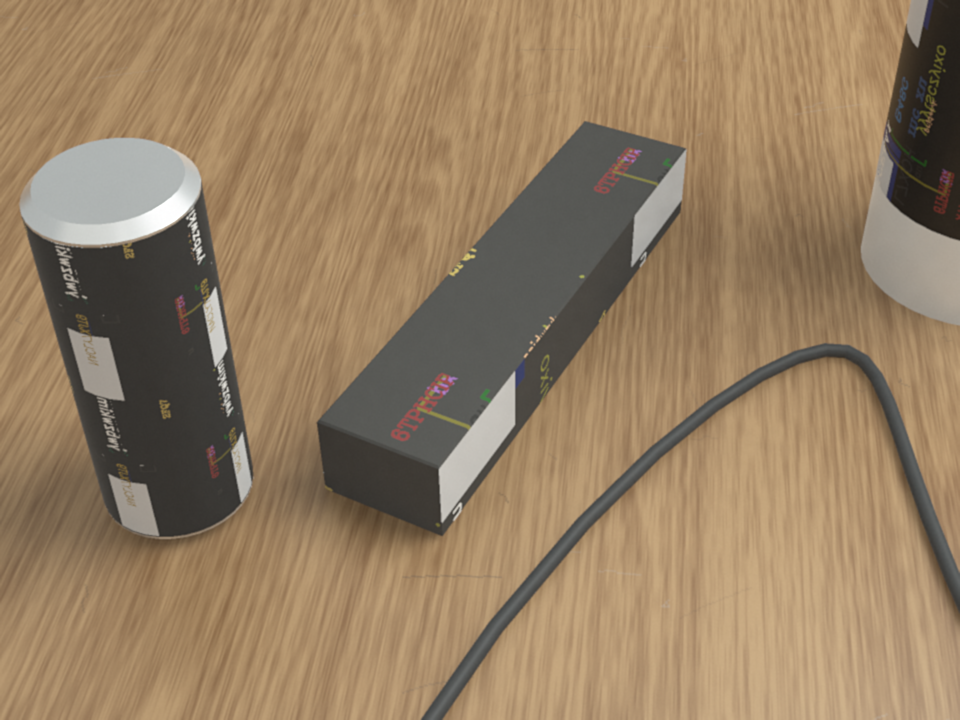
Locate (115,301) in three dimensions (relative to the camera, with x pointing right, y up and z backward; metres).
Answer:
(-0.107, 0.017, -0.412)

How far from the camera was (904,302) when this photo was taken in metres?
0.57

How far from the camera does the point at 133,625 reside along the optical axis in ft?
1.51

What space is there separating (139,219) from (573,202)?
21.9cm

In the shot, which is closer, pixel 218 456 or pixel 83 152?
pixel 83 152

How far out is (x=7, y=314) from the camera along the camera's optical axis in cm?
58.0

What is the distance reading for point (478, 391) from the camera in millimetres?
489

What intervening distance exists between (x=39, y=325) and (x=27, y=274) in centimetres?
3.6

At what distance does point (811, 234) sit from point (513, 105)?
168 millimetres

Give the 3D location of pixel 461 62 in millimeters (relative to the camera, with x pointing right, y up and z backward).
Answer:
(-10, 154, -726)

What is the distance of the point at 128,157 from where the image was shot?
1.390ft

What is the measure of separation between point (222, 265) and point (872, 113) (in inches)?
12.65

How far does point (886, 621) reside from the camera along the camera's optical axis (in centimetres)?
45.6

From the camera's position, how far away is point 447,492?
1.562 feet

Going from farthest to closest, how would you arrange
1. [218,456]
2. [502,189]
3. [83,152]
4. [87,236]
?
1. [502,189]
2. [218,456]
3. [83,152]
4. [87,236]

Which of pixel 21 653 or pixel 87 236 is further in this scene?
pixel 21 653

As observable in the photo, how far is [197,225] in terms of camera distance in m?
0.42
